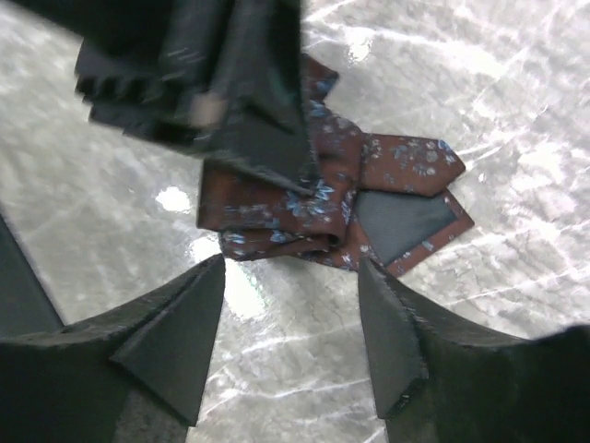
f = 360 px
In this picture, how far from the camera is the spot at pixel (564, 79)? 21.7 centimetres
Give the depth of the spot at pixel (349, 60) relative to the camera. 23.5 centimetres
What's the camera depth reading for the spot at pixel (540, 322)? 19.4 centimetres
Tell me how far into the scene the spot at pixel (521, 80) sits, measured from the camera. 22.0 centimetres
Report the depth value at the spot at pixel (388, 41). 23.5 centimetres
